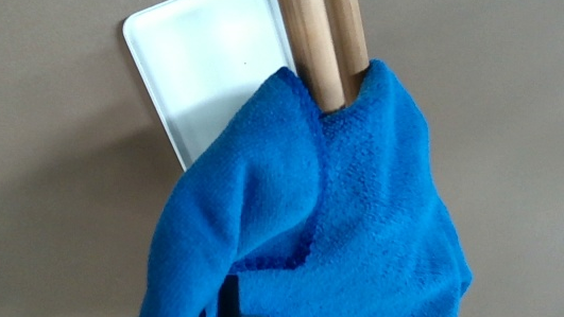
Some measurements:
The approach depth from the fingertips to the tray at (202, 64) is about 111 mm.
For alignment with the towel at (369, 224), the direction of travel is right.
